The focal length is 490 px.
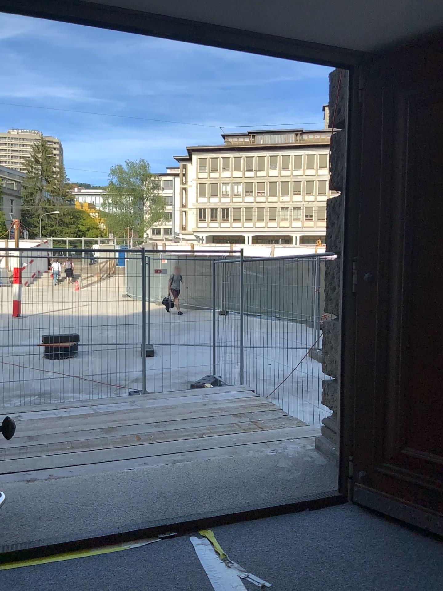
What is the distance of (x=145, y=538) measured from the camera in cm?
283

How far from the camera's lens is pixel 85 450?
4.05 metres

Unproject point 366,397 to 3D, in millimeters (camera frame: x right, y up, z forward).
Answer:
(933, -689, 3139)

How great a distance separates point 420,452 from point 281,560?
39.8 inches

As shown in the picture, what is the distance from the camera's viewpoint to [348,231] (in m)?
3.28

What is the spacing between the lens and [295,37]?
291cm

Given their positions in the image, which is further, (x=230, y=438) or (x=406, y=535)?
(x=230, y=438)

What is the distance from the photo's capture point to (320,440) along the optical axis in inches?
163

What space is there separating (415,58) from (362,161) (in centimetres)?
64

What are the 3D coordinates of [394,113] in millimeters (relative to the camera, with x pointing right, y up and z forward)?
(1044, 1055, 2953)

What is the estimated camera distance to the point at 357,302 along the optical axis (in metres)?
3.20

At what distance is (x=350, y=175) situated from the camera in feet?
10.5

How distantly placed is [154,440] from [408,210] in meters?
2.81

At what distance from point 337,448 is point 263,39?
2750mm

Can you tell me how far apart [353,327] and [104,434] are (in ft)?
8.10

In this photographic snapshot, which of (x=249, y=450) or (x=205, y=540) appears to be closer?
(x=205, y=540)

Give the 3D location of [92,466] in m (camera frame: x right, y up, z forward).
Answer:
(-0.97, -1.34, 3.72)

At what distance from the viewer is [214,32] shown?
2.81 meters

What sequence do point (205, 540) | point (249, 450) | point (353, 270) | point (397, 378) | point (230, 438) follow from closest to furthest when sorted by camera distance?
point (205, 540) → point (397, 378) → point (353, 270) → point (249, 450) → point (230, 438)

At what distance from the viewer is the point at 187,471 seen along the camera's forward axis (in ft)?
12.0

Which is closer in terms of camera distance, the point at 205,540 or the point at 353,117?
the point at 205,540

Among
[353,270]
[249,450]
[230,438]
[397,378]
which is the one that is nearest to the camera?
[397,378]

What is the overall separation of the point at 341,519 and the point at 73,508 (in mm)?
1664
